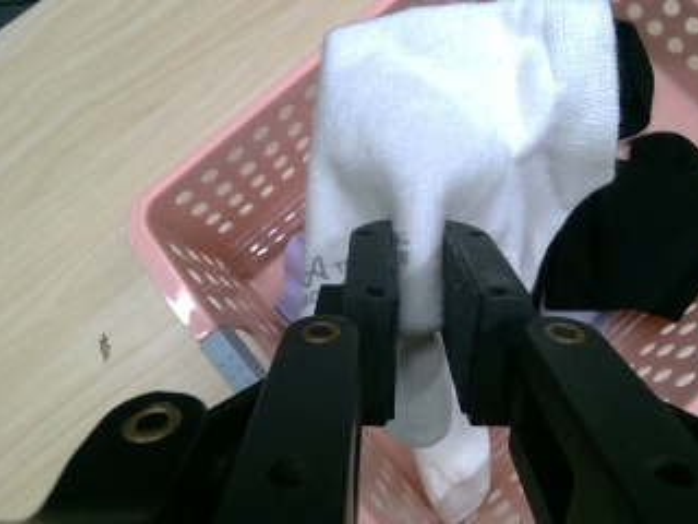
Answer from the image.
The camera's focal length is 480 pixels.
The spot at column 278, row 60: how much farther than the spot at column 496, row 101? 17.9 cm
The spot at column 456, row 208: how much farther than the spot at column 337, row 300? 2.5 cm
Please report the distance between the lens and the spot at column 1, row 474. 28.0 cm
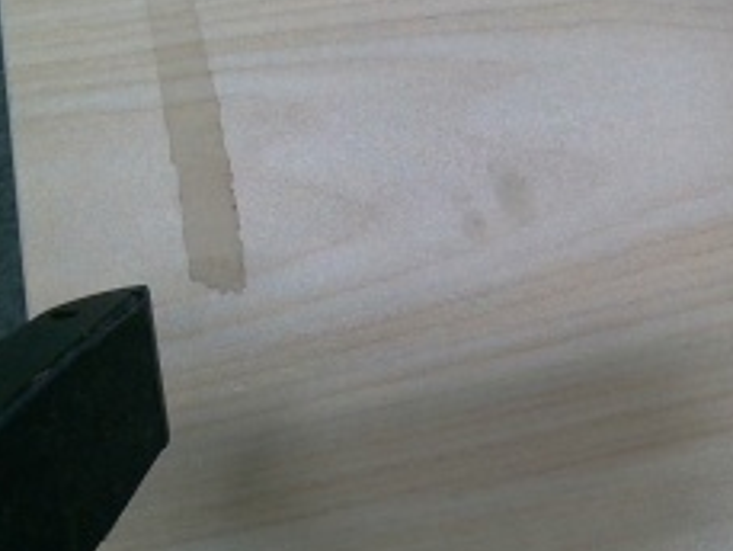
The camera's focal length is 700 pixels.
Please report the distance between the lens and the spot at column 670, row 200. 11.9 cm
